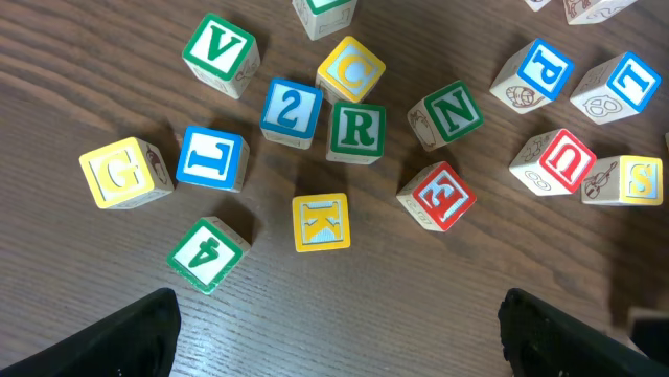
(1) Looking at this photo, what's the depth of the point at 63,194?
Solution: 19.9 cm or so.
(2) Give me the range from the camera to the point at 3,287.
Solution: 19.2 cm or so.
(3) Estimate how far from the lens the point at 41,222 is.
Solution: Estimated at 19.6 cm.
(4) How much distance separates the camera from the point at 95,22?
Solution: The point at 95,22 sits about 20.7 cm away.
